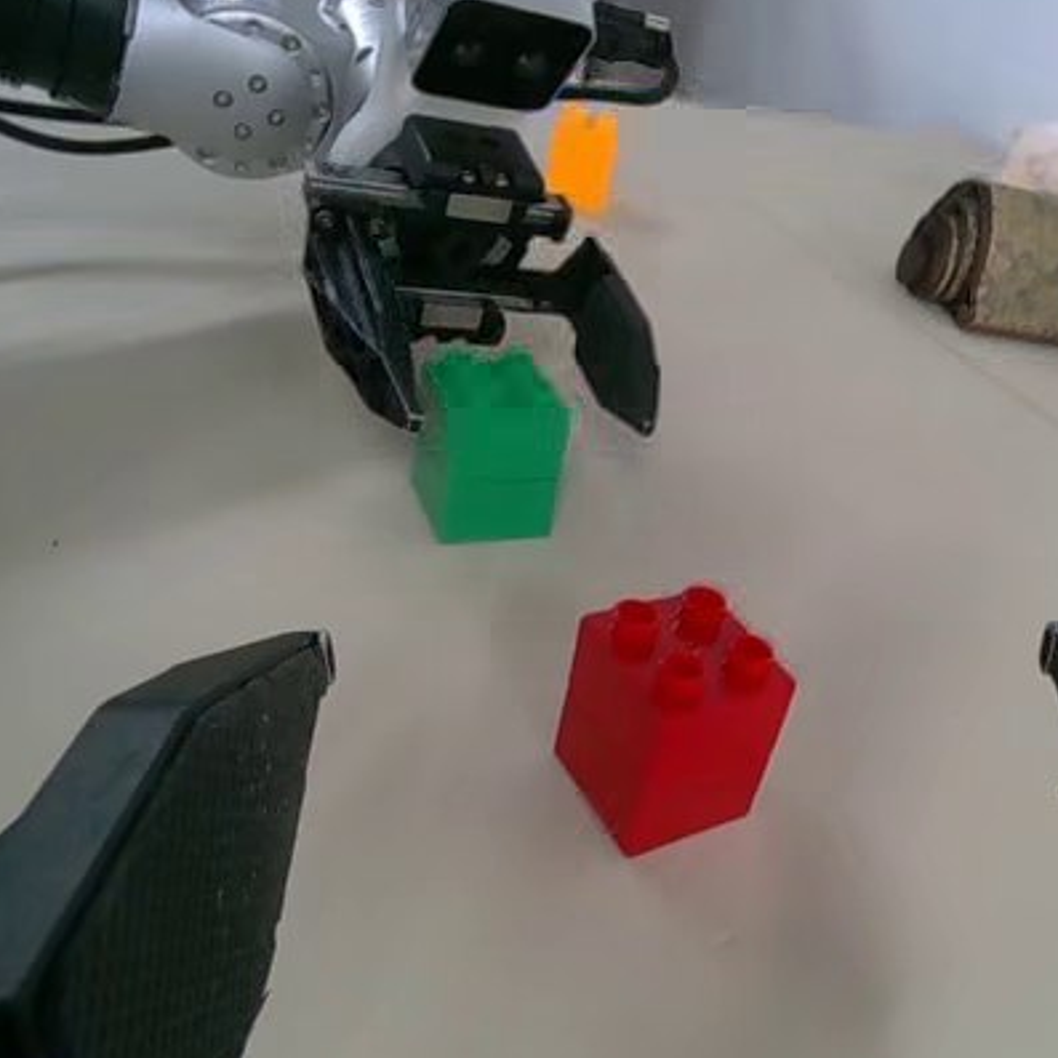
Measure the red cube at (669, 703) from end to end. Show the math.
True size ≈ 4.7 cm
Edge pixels: (629, 600), (716, 824)
Size in pixels = √((716 - 629)² + (824 - 600)²) = 240 px
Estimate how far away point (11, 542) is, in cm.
23.8
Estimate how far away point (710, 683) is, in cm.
18.8
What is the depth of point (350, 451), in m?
0.294
